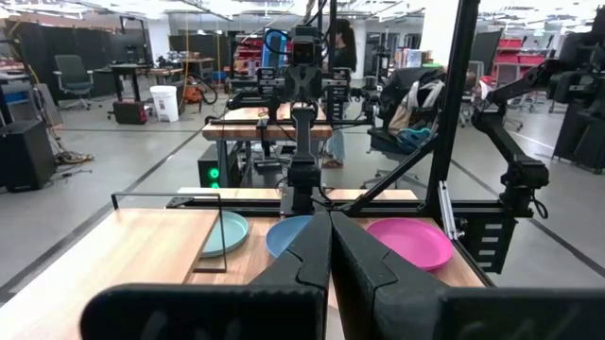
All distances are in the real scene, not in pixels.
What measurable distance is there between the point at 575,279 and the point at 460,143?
2669mm

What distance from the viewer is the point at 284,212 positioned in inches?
32.48

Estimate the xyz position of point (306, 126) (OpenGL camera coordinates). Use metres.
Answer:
(0.007, 0.137, -0.898)

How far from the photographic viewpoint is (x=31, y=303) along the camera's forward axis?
0.36 meters

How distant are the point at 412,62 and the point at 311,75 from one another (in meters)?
3.22

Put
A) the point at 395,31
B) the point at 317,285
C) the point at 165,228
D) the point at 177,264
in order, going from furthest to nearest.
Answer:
1. the point at 395,31
2. the point at 165,228
3. the point at 177,264
4. the point at 317,285

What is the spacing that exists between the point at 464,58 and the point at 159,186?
2.83 metres

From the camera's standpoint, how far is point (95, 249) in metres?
0.46

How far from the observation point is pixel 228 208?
86.5 centimetres

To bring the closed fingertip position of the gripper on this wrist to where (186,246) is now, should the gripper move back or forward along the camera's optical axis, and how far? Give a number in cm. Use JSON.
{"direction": "forward", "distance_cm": 36.2}

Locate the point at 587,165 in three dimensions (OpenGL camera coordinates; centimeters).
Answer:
(313.7, 7.9, -335.6)

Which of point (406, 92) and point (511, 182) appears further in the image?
point (406, 92)

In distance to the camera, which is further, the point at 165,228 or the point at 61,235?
the point at 61,235

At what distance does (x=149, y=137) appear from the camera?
433.0 centimetres

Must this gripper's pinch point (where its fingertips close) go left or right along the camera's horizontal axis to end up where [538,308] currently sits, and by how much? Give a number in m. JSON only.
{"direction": "right", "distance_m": 0.018}

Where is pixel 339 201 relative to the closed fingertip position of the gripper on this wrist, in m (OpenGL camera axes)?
(0.092, -0.064, -0.778)

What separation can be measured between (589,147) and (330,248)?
447.2 cm

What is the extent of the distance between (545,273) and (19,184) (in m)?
4.29

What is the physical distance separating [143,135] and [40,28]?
8.145 feet

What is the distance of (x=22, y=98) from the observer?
3646 millimetres

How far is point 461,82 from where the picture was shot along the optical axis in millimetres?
712

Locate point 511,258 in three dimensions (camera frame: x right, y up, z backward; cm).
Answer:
(139.6, -57.6, -204.0)

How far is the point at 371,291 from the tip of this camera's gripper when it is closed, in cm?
4.8

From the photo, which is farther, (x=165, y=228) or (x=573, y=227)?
(x=573, y=227)

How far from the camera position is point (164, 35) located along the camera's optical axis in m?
4.89

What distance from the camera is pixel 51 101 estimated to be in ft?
13.27

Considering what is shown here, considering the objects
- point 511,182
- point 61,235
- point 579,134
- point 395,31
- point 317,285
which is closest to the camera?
point 317,285
